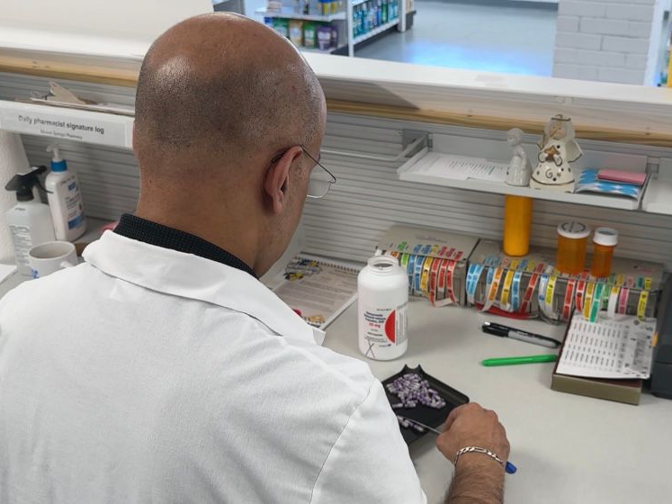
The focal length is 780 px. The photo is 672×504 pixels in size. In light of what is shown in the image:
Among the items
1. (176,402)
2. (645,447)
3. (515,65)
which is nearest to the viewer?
(176,402)

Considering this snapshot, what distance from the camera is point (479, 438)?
120cm

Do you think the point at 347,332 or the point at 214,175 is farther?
the point at 347,332

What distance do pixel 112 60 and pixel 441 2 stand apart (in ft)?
31.7

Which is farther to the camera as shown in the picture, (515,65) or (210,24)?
(515,65)

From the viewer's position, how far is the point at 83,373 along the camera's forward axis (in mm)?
837

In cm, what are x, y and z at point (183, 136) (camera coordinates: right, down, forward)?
(-16, -12, 84)

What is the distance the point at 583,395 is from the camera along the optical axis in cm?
140

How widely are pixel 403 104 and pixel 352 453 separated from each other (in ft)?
3.36

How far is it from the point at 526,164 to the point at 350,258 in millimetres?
586

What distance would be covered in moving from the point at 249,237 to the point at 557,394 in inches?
30.3

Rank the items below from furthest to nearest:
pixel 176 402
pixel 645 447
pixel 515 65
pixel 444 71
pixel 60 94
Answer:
pixel 515 65
pixel 60 94
pixel 444 71
pixel 645 447
pixel 176 402

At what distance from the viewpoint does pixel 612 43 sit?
11.0 feet

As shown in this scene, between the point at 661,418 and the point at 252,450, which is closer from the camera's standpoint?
the point at 252,450

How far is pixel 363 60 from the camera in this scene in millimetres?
1740

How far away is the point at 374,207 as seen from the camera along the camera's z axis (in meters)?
1.84

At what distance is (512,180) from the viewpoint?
1.51m

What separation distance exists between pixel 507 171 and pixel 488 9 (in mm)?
9391

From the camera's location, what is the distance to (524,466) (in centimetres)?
123

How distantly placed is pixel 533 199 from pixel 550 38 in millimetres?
7395

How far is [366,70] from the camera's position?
1609 mm

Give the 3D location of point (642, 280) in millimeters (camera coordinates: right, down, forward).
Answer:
(628, 58, 1546)

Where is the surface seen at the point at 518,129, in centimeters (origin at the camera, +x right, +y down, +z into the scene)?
(36, -24, 150)
